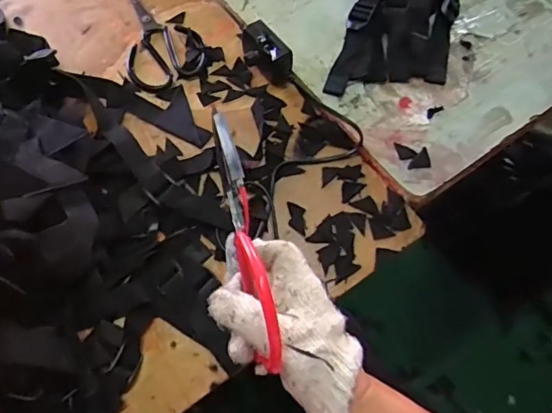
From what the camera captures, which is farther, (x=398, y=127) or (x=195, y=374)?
(x=398, y=127)

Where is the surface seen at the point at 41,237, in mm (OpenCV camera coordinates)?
(-218, 29, 437)

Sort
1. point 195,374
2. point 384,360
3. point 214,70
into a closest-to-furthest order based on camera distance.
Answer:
point 195,374
point 214,70
point 384,360

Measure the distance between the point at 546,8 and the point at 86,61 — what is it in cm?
57.1

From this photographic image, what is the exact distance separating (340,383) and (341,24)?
430 mm

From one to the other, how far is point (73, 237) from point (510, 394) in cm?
101.9

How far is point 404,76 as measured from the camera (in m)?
0.577

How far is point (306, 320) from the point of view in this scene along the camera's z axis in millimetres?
363

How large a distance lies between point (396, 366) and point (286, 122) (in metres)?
0.757

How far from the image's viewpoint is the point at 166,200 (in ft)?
1.688

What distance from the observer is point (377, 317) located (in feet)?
3.801

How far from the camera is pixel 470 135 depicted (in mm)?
552

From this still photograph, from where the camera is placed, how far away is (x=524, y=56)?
58.2 centimetres

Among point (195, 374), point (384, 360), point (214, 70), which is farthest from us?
point (384, 360)

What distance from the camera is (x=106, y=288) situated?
1.574ft

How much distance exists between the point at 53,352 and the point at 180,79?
0.344 meters

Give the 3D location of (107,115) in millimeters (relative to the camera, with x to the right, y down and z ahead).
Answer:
(-195, -105, 537)

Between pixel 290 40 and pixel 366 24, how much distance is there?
0.308 ft

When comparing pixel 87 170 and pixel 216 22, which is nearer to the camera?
pixel 87 170

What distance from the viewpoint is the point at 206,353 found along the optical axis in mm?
485

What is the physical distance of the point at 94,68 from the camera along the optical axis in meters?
0.595

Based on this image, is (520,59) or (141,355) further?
(520,59)

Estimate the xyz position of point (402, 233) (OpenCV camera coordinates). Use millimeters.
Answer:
(131, 27, 536)
